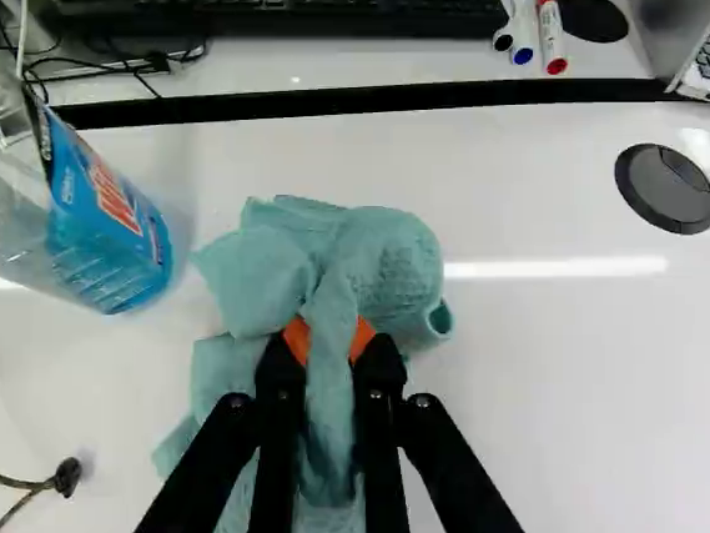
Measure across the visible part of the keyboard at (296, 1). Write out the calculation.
True size ≈ 42.8 cm
Edge pixels: (59, 1), (499, 1)
Size in the image = 499 - 59 = 440 px
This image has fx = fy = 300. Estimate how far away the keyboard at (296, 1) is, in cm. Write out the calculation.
Depth = focal length · true size / size in the image = 300 · 42.8 / 440 = 29.2 cm
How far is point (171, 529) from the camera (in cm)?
8.3
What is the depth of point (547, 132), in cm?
26.6
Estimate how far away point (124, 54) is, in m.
0.281
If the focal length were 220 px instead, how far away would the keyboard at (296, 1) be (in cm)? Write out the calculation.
Depth = focal length · true size / size in the image = 220 · 42.8 / 440 = 21.4 cm
